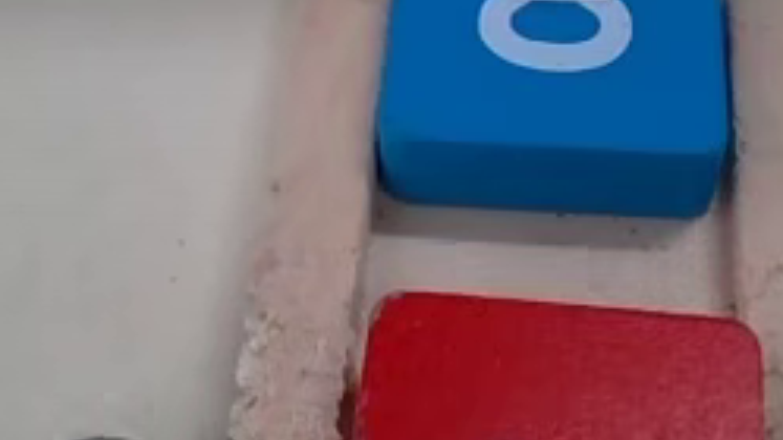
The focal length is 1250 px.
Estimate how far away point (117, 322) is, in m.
0.108
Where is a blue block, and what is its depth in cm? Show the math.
Pixel: (558, 55)
Edge pixels: (388, 54), (724, 73)
Apparent size = sqrt((724 - 388)^2 + (73 - 54)^2) = 337 px
Actual size: about 3.0 cm
Distance from the camera = focal length * actual size / apparent size = 1250 * 3.0 / 337 = 11.1 cm
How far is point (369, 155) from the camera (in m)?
0.111
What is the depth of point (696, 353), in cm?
9.5
